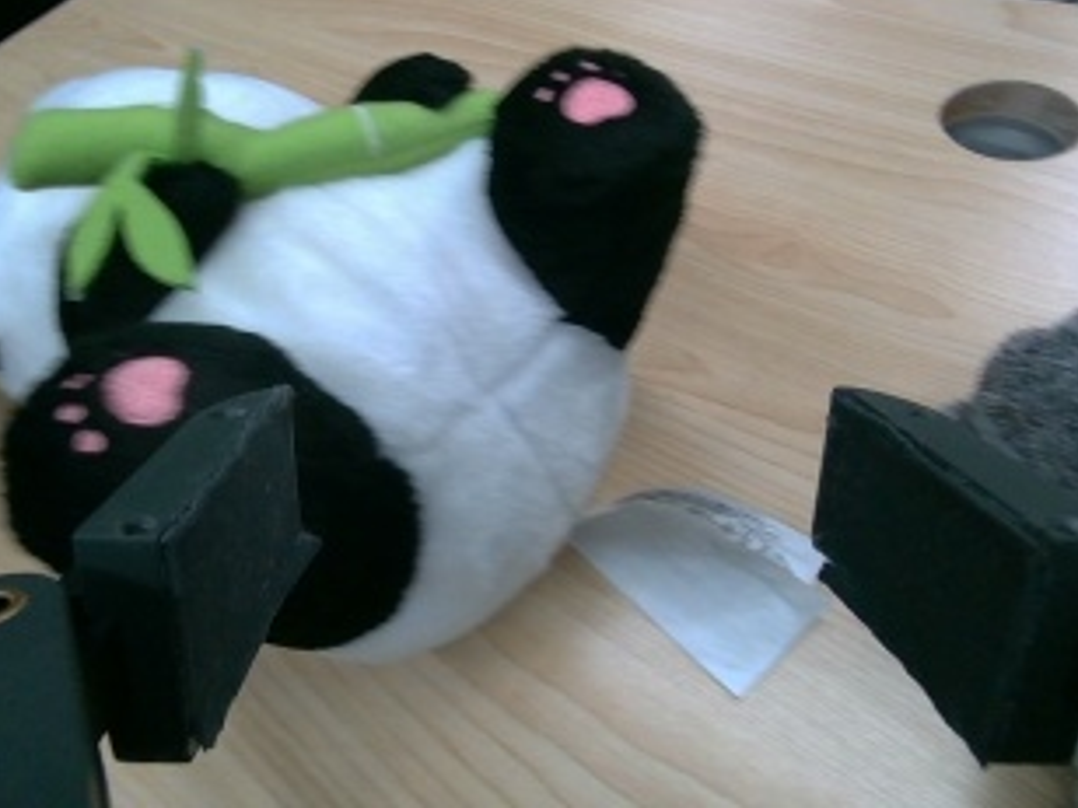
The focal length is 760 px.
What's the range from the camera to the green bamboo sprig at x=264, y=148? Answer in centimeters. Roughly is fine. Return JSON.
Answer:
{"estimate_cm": 17}
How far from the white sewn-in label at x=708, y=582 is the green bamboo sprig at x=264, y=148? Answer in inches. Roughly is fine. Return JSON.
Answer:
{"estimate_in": 6}
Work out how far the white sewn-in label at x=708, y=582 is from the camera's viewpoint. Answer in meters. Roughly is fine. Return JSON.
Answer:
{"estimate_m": 0.21}
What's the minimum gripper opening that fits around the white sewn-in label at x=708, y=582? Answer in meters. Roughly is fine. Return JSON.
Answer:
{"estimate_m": 0.06}
